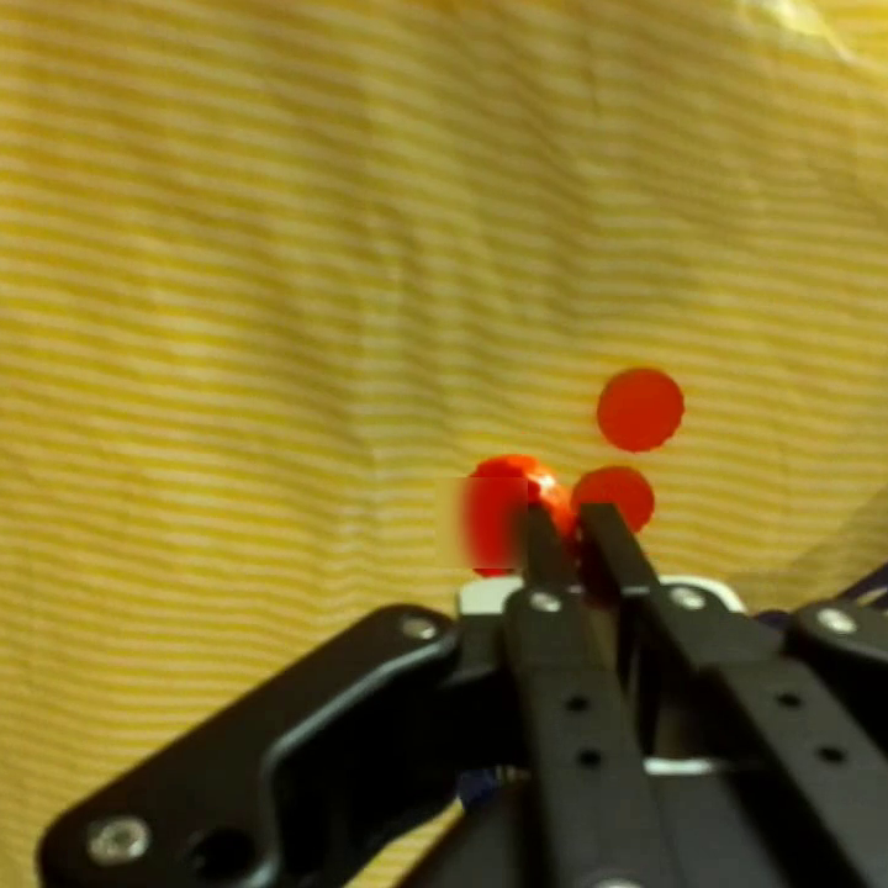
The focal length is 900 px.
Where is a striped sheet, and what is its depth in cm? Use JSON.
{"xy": [312, 230], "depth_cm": 29.7}
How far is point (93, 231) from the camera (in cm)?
29.6
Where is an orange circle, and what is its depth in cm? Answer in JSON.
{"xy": [641, 396], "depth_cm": 33.3}
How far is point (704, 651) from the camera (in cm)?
11.4
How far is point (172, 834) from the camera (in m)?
0.085
